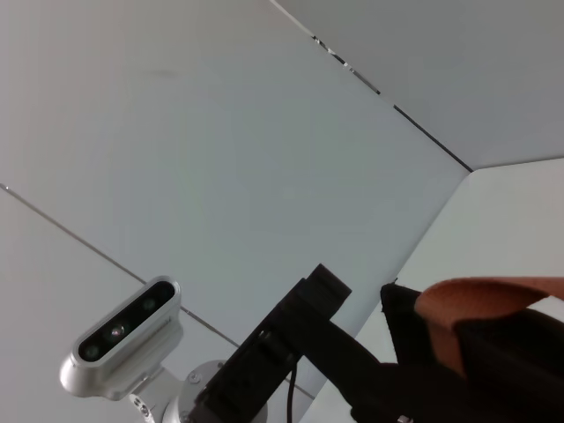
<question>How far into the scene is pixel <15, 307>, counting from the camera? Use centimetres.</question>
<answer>67.4 centimetres</answer>
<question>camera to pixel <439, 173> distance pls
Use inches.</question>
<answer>32.3 inches</answer>
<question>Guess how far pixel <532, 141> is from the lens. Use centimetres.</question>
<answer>66.0 centimetres</answer>
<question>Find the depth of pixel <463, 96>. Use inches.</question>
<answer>26.6 inches</answer>
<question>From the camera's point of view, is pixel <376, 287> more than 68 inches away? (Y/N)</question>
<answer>N</answer>
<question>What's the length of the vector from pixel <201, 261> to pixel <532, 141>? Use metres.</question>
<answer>0.452 metres</answer>
